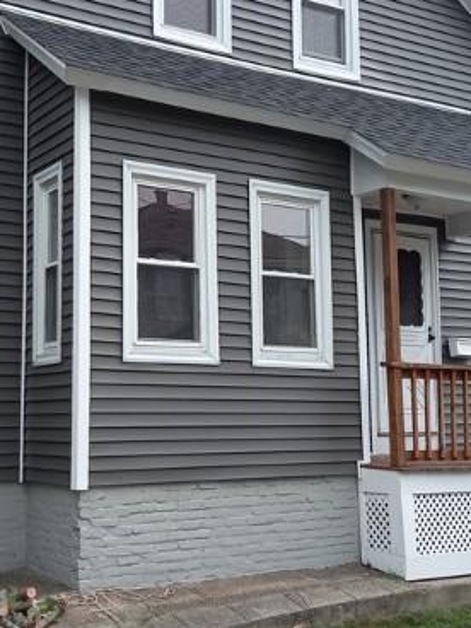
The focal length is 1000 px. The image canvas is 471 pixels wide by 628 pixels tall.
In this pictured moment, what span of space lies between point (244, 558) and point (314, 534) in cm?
75

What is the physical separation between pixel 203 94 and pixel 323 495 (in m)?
3.57

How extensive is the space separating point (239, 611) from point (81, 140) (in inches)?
144

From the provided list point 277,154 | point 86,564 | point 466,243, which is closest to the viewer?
point 86,564

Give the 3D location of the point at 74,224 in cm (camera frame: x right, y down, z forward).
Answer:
(-124, -69, 758)

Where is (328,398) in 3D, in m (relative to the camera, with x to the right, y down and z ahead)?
(0.81, 0.74, 8.89)

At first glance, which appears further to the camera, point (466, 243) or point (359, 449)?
point (466, 243)

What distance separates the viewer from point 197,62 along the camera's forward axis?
359 inches

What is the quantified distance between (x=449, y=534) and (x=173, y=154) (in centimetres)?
394

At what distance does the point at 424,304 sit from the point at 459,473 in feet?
7.73

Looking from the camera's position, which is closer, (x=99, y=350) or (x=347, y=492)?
(x=99, y=350)

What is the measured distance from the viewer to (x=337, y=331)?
9.01 m

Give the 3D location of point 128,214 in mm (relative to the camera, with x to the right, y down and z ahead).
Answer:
(-844, -790, 7848)

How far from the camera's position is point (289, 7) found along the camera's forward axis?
10.2 m

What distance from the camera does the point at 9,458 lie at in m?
8.22

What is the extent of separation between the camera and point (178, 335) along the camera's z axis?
8140mm

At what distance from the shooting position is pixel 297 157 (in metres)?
8.94

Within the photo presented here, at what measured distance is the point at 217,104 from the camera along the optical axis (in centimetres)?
814

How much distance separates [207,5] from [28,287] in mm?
3482

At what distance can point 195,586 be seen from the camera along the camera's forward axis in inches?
305

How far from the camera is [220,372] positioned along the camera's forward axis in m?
8.22

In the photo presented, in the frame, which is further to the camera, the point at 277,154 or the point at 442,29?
the point at 442,29

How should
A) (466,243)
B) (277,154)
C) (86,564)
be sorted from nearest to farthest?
(86,564), (277,154), (466,243)
